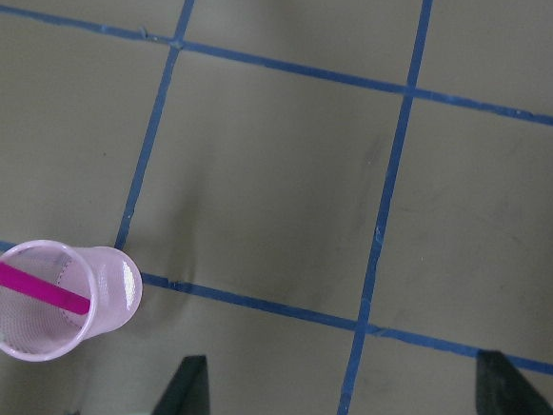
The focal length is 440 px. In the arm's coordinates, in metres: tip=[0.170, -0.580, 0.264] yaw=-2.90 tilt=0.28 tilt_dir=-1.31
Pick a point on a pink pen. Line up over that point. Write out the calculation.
Pink pen: pixel (43, 290)
Spot straight below the gripper: (323, 310)
Error right in the image ≈ -0.222 m
Error up in the image ≈ 0.025 m
Image right, in the arm's axes = (cos(yaw), sin(yaw)) = (cos(-2.90), sin(-2.90)) = (-0.971, -0.239)
Image up, in the arm's axes = (-sin(yaw), cos(yaw)) = (0.239, -0.971)
Move = error right * image right + error up * image up = -0.222 * (-0.971, -0.239) + 0.025 * (0.239, -0.971) = (0.222, 0.029) m
New position = tip + move = (0.170, -0.580) + (0.222, 0.029) = (0.392, -0.551) m
Length of the move = sqrt(0.222^2 + 0.029^2) = 0.224 m
Lined up already (within 0.02 m)? 0.224 >= 0.02, so no
